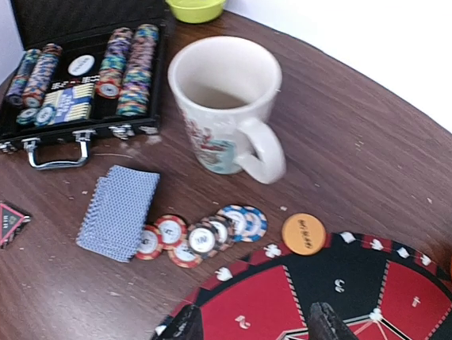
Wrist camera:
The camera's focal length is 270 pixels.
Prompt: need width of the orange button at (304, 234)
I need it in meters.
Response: 0.051 meters

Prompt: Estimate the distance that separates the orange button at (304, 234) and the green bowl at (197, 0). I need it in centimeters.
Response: 45.7 centimeters

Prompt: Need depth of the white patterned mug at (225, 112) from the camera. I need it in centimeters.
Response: 19.8 centimeters

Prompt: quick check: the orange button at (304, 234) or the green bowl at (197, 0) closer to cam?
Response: The orange button

